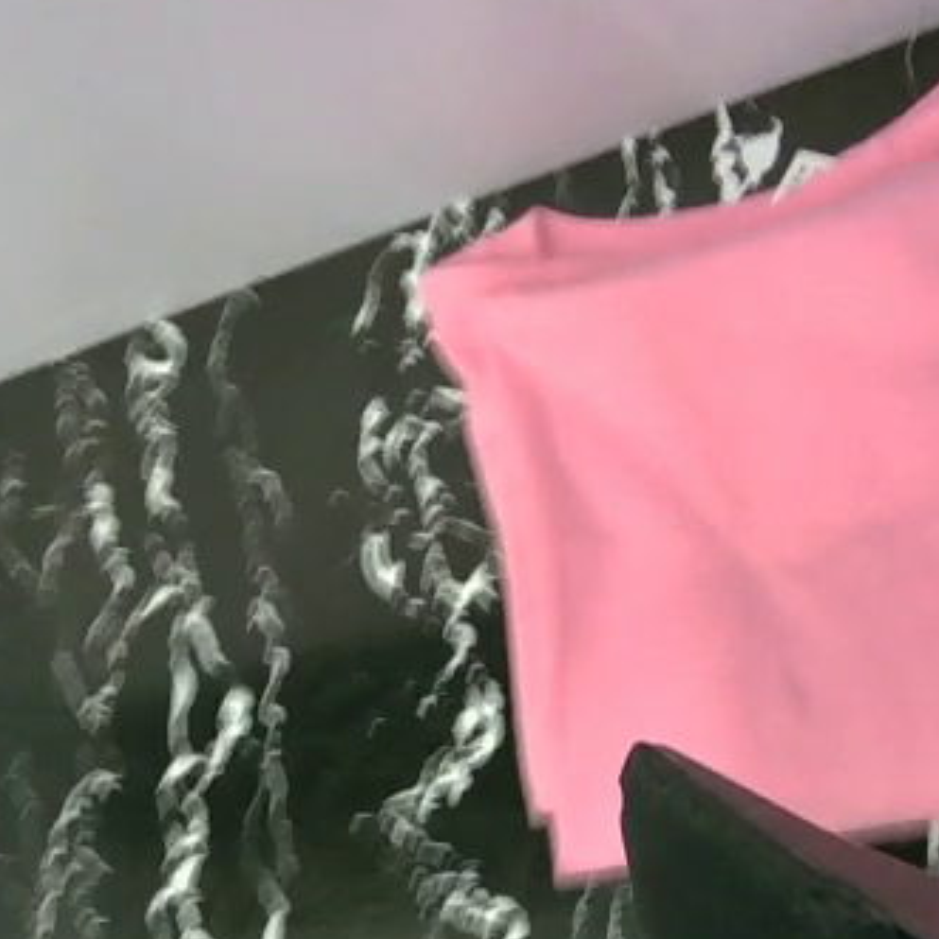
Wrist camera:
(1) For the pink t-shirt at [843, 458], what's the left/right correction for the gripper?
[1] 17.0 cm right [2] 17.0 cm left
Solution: 1
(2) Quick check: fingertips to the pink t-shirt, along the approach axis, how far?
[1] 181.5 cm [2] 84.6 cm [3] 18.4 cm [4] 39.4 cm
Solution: 3
